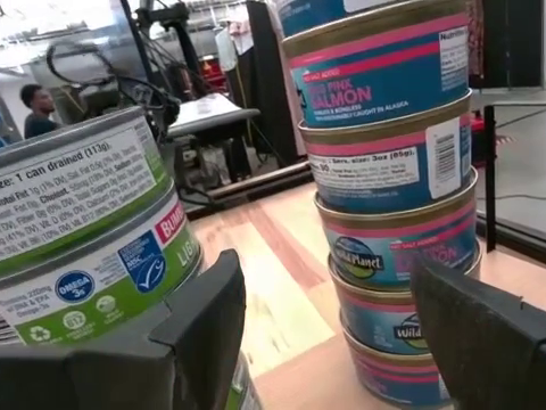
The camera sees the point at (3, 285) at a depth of 11.1 cm.
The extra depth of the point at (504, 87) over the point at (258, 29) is 189.8 cm.
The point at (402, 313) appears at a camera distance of 18.0 cm.
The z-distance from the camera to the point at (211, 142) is 116.5 cm.
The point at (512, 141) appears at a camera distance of 329.3 cm.
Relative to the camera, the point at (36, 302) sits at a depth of 11.3 cm.
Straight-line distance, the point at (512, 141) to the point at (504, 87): 265.8 cm.
